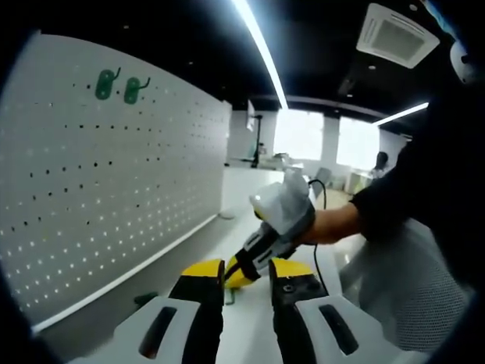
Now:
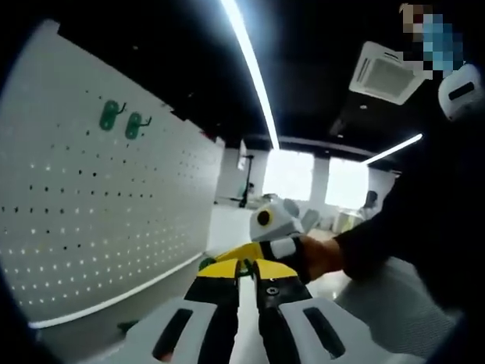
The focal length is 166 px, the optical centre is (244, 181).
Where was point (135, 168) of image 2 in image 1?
[138, 132]
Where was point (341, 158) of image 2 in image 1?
[351, 118]
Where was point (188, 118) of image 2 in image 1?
[190, 81]
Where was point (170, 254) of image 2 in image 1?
[184, 218]
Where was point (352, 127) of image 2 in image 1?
[362, 87]
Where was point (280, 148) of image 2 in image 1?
[289, 107]
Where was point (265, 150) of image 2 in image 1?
[274, 110]
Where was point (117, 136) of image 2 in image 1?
[116, 103]
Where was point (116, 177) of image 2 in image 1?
[119, 145]
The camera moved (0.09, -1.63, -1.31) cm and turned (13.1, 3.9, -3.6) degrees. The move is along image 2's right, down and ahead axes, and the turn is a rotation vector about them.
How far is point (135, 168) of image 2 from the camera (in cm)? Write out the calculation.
Match in image 1: (138, 132)
Lens distortion: too large to triangulate
Depth by eye: about 23.3 cm
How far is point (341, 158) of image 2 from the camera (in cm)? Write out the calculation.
Match in image 1: (351, 118)
Lens distortion: too large to triangulate
Depth by eye: about 473.7 cm
